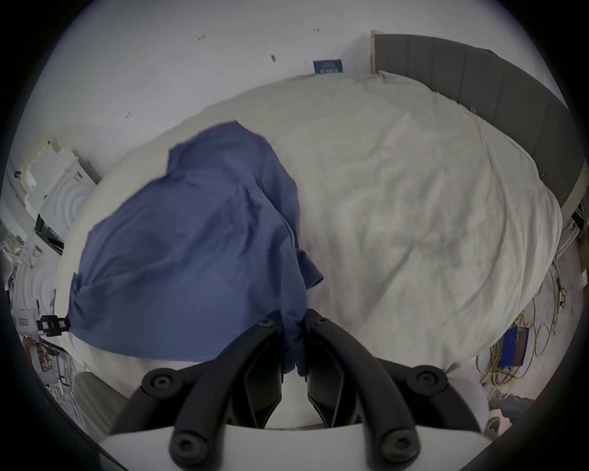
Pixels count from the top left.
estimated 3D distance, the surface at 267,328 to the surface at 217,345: 106 mm
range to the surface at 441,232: 152 mm
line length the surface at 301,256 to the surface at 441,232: 163 mm
